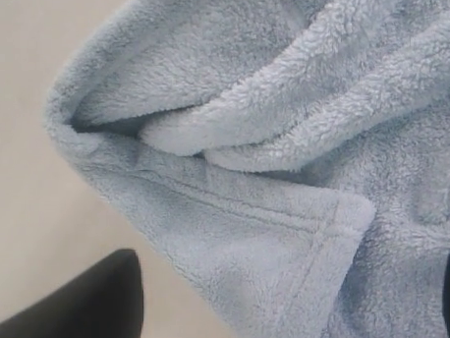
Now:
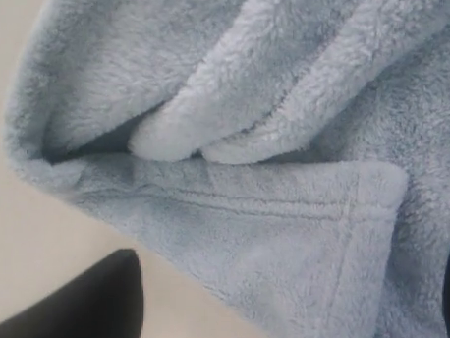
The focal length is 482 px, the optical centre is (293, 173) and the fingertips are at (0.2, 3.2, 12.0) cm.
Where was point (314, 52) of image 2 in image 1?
[325, 98]
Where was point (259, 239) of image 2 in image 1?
[238, 236]
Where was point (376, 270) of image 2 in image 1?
[339, 276]
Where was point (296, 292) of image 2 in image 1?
[265, 283]
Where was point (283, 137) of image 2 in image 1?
[285, 156]
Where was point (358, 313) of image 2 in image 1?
[317, 305]
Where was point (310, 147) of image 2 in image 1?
[301, 172]
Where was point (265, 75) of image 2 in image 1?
[286, 105]
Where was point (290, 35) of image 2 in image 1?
[313, 81]
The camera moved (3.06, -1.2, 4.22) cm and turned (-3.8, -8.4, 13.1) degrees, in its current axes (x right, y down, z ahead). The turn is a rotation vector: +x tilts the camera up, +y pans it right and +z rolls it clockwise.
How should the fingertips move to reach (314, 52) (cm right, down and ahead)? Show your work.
Match in image 1: (325, 98)
Lens distortion: small
With the camera's turn undone = (325, 98) rotated by (3.8, 8.4, -13.1) degrees = (375, 50)
Shift in x = 375 - 314 = 61 px
Pixels from centre = 375 - 293 = 82 px
Depth = (focal length * move right - pixels from centre * move ahead) / shift = (482 * 3.06 - 82 * 4.22) / 61 = (1474.92 - 346.04) / 61 = 1128.88 / 61 = 18.5 cm
Right of the camera = (x - centre x) * depth / focal length = (314 - 293) * 18.5 / 482 = 0.8 cm
Down from the camera = (y - centre y) * depth / focal length = (52 - 173) * 18.5 / 482 = -4.6 cm
Offset = (right, down, depth) - fingertips = (0.8, -4.6, 18.5) - (0.2, 3.2, 12.0) = (0.6, -7.8, 6.5) cm
If I closed now, would that point be between the fingertips? no
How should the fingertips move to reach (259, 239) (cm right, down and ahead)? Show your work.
Match in image 1: (238, 236)
Lens distortion: small
With the camera's turn undone = (238, 236) rotated by (3.8, 8.4, -13.1) degrees = (320, 206)
Shift in x = 320 - 259 = 61 px
Pixels from centre = 320 - 293 = 27 px
Depth = (focal length * move right - pixels from centre * move ahead) / shift = (482 * 3.06 - 27 * 4.22) / 61 = (1474.92 - 113.94) / 61 = 1360.98 / 61 = 22.3 cm
Right of the camera = (x - centre x) * depth / focal length = (259 - 293) * 22.3 / 482 = -1.6 cm
Down from the camera = (y - centre y) * depth / focal length = (239 - 173) * 22.3 / 482 = 3.1 cm
Offset = (right, down, depth) - fingertips = (-1.6, 3.1, 22.3) - (0.2, 3.2, 12.0) = (-1.8, -0.1, 10.3) cm
If I closed now, would that point be between the fingertips? no
